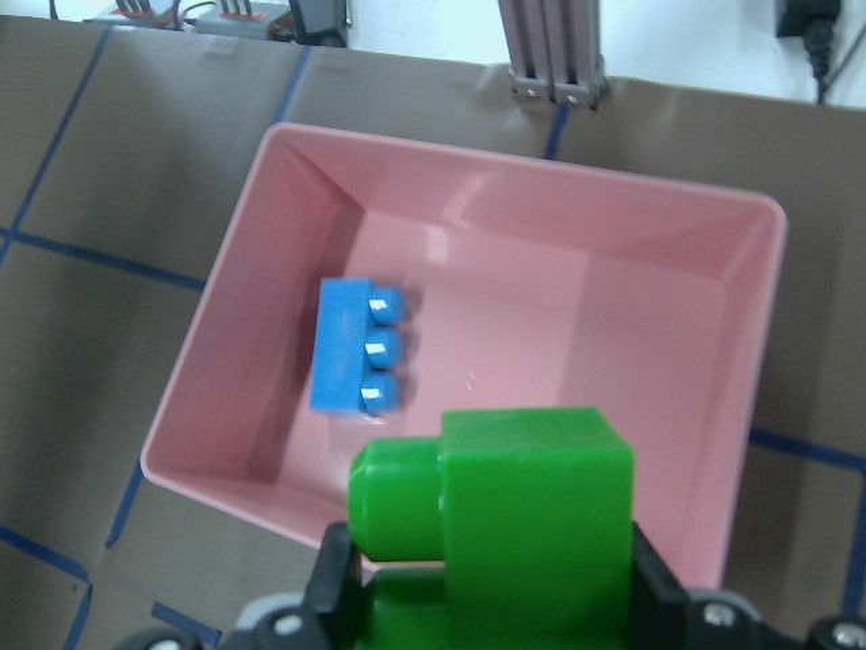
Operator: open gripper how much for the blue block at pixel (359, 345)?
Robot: 6.1 centimetres
